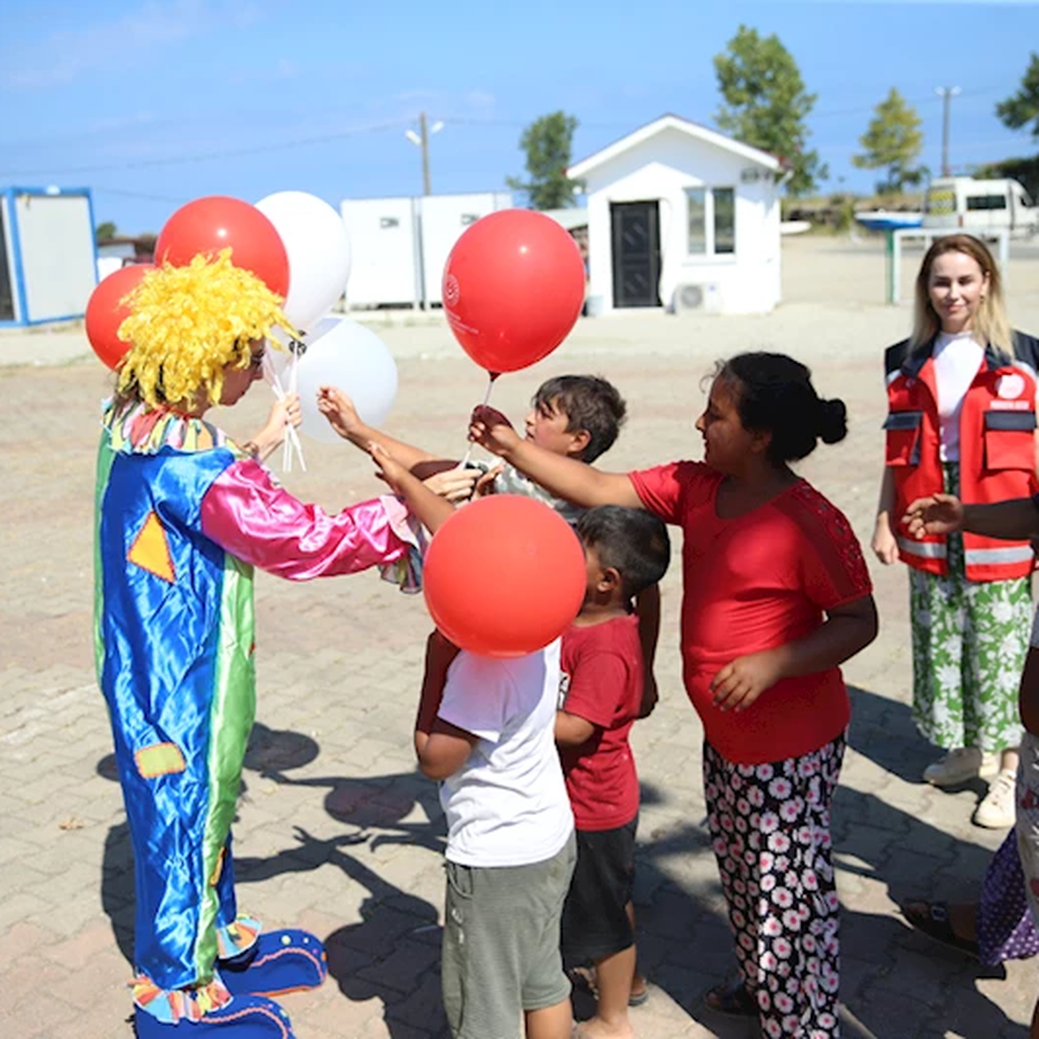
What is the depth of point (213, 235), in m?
3.147
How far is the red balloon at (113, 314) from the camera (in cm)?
348.6
